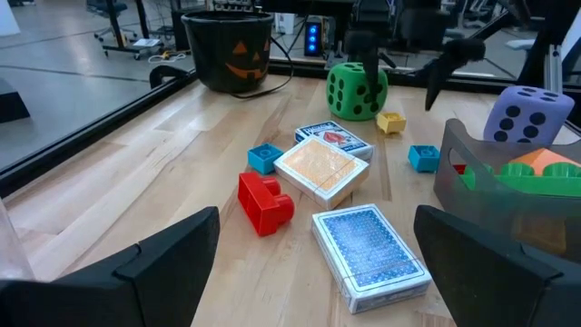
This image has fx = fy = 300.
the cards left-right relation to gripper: Right.
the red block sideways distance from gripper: 3.7 cm left.
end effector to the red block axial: 15.4 cm.
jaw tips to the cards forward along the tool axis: 10.6 cm.
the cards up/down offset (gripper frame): 9.6 cm down.
